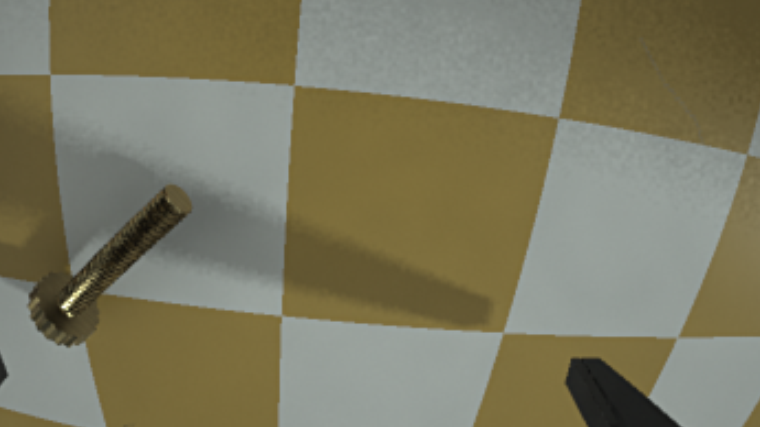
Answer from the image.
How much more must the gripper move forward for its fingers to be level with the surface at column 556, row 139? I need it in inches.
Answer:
0.4 in along the approach axis.
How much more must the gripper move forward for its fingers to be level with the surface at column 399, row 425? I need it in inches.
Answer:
0.5 in along the approach axis.
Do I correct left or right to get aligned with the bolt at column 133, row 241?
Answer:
Left, I think.
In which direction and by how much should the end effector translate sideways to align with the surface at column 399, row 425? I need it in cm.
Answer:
That's 2.6 cm to the right.
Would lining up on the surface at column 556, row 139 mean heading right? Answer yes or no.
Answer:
yes
